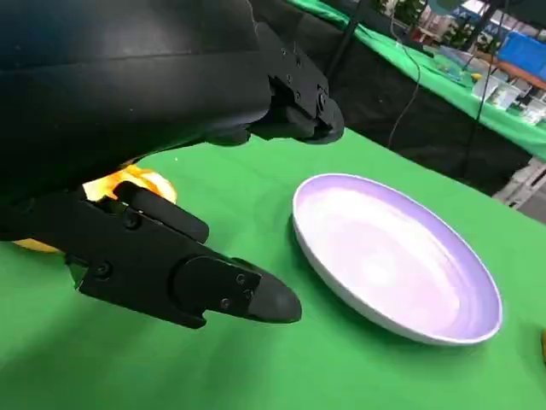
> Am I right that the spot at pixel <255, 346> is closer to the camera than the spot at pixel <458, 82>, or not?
Yes
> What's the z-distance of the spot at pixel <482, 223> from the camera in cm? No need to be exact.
47 centimeters
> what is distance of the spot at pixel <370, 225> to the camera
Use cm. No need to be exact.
35 centimeters
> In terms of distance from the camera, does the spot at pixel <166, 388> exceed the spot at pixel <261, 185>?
No
